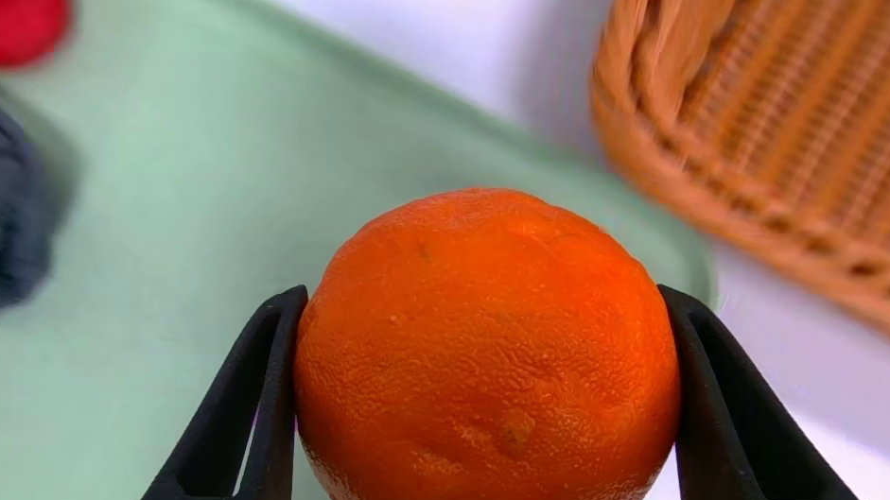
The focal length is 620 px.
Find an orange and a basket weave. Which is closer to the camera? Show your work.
Orange: pixel (486, 358), depth ≈ 8.7 cm
Basket weave: pixel (810, 111), depth ≈ 22.9 cm
Comparison: 8.7 < 22.9
Closer to the camera: orange
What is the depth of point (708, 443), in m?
0.092
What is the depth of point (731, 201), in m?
0.143
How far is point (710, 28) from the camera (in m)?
0.227
